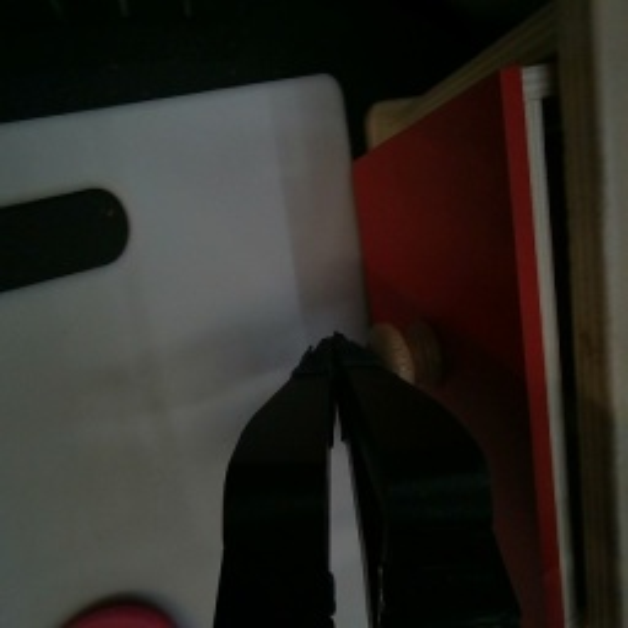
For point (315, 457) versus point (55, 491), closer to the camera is point (315, 457).
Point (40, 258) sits 14.8 cm from the camera.
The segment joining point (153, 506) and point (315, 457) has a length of 12.6 cm.
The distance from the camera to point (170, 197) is 16.2 cm.
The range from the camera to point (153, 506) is 17.0 cm.
